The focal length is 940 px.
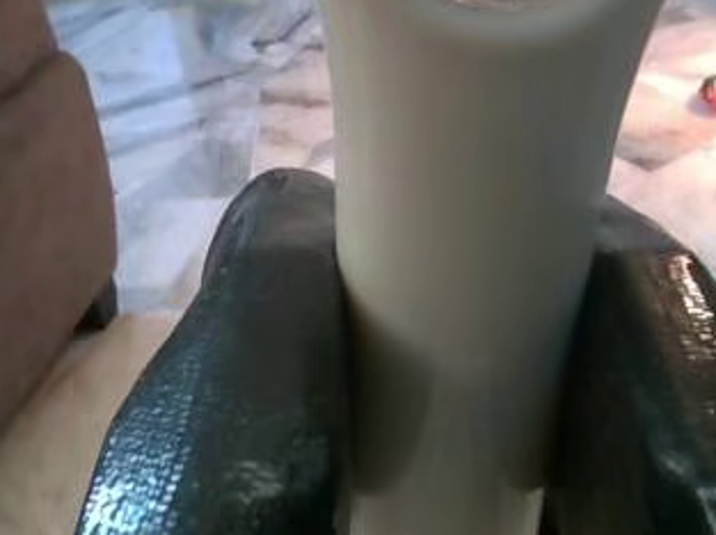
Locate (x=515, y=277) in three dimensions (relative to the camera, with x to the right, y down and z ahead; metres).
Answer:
(0.012, 0.001, 0.070)

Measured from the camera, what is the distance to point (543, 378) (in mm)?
79

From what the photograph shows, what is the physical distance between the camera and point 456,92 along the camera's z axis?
0.060 metres

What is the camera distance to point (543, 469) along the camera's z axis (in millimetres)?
89

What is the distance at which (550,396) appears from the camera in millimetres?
81

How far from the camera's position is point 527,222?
67 millimetres

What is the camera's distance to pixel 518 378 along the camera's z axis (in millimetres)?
77

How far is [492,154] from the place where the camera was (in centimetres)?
6.2

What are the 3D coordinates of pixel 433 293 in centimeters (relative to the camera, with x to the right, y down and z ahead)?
(0.6, 0.2, 7.0)

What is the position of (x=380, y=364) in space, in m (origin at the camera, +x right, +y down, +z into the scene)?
(0.002, 0.008, 0.076)

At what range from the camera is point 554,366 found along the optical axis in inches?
3.11

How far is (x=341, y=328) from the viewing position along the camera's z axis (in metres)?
0.072
